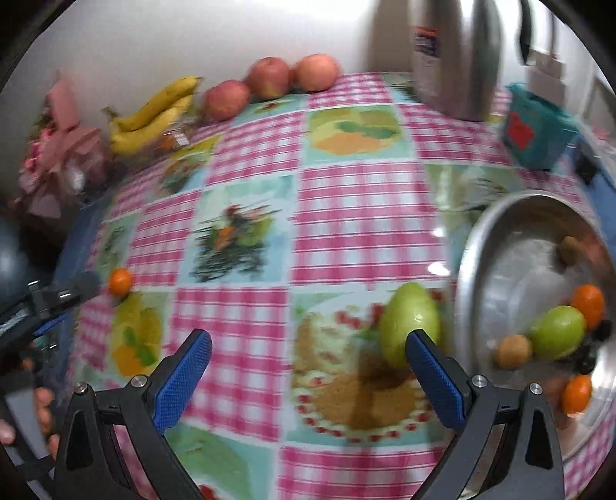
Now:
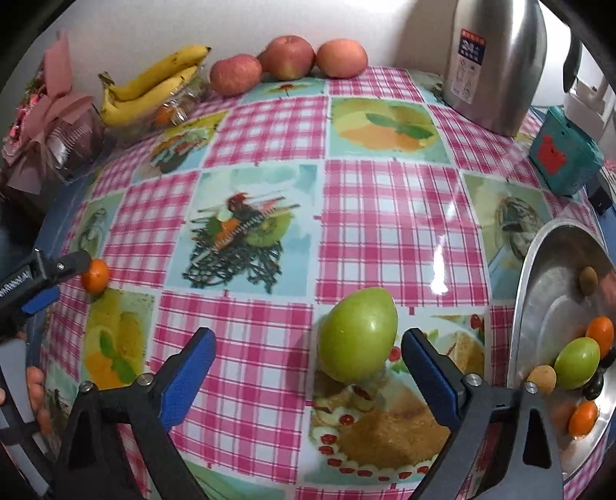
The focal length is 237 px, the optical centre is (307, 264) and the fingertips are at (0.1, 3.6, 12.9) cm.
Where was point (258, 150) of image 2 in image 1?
[247, 167]
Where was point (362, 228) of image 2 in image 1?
[330, 223]
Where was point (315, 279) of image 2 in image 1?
[291, 266]
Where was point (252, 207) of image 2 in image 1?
[242, 216]
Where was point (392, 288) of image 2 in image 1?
[354, 269]
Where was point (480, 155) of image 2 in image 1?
[446, 144]
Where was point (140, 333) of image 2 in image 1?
[158, 323]
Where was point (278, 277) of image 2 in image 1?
[262, 268]
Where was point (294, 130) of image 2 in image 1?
[275, 147]
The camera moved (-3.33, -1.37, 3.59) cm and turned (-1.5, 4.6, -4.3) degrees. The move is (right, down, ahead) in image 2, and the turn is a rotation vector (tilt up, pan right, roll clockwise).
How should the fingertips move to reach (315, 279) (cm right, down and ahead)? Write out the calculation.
Same point in image 1: (291, 266)
Lens distortion: small
With the camera's turn undone = (291, 266) rotated by (1.5, -4.6, 4.3) degrees = (272, 258)
Shift in x = 272 - 315 = -43 px
Pixels from centre = 272 - 307 = -35 px
Depth = (focal length * move right - pixels from centre * move ahead) / shift = (237 * (-3.33) - (-35) * 3.59) / (-43) = (-789.21 - (-125.65)) / (-43) = -663.56 / (-43) = 15.4 cm
Right of the camera = (x - centre x) * depth / focal length = (315 - 307) * 15.4 / 237 = 0.5 cm
Down from the camera = (y - centre y) * depth / focal length = (279 - 264) * 15.4 / 237 = 1.0 cm
Offset = (right, down, depth) - fingertips = (0.5, 1.0, 15.4) - (0.1, 3.6, 12.9) = (0.4, -2.6, 2.5) cm
If I closed now, would that point be between the fingertips? no
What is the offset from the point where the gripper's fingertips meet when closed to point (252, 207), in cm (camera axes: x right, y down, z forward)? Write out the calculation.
Same point in image 1: (242, 216)
Lens distortion: small
With the camera's turn undone = (242, 216) rotated by (1.5, -4.6, 4.3) degrees = (225, 203)
Shift in x = 225 - 252 = -27 px
Pixels from centre = 225 - 307 = -82 px
Depth = (focal length * move right - pixels from centre * move ahead) / shift = (237 * (-3.33) - (-82) * 3.59) / (-27) = (-789.21 - (-294.38)) / (-27) = -494.83 / (-27) = 18.3 cm
Right of the camera ~ -4.4 cm
Down from the camera ~ -4.6 cm
Offset = (right, down, depth) - fingertips = (-4.4, -4.6, 18.3) - (0.1, 3.6, 12.9) = (-4.5, -8.2, 5.4) cm
If I closed now, would that point be between the fingertips? no
